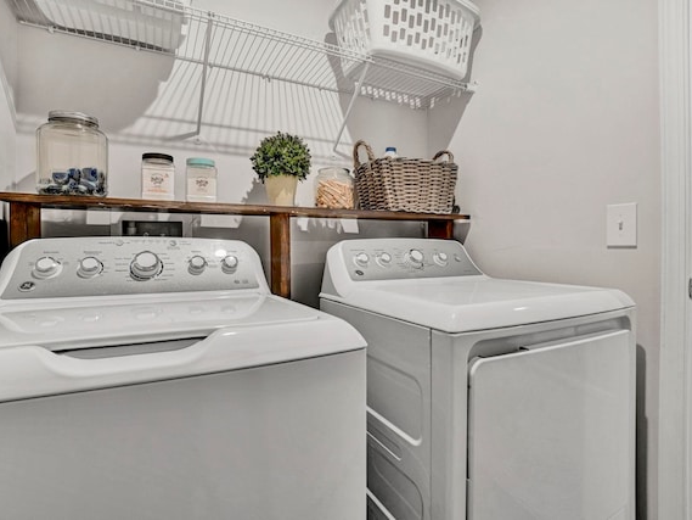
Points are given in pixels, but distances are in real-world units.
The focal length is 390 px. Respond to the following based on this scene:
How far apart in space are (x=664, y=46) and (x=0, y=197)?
1766mm

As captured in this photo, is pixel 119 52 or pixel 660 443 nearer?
pixel 660 443

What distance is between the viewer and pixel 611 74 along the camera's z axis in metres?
1.19

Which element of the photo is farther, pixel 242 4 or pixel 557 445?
pixel 242 4

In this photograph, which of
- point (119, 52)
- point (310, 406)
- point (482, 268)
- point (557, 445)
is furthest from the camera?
point (482, 268)

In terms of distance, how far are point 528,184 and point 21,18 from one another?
5.73 feet

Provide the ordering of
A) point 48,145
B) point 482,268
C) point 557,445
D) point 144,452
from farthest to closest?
point 482,268 > point 48,145 > point 557,445 > point 144,452

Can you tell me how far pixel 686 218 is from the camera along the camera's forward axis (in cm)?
103

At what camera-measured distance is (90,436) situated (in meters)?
0.50

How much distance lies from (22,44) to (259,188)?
83 centimetres

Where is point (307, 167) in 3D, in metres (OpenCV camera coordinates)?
(-0.14, -0.33, 1.38)

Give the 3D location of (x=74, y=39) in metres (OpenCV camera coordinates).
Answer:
(-0.88, -0.72, 1.27)

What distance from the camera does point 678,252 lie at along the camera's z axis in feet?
3.40

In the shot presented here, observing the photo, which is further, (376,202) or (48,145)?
(376,202)

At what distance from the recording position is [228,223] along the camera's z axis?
1.48 meters

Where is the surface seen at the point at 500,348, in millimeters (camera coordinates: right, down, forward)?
(335, 193, 843)

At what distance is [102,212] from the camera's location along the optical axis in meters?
1.30

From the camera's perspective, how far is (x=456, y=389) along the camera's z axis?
768 mm

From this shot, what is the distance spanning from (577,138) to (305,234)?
1038mm

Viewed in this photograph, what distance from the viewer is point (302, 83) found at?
1.64 metres

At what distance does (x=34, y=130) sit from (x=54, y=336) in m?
1.00

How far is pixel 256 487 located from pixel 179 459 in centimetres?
12

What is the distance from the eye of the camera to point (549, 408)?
0.87m
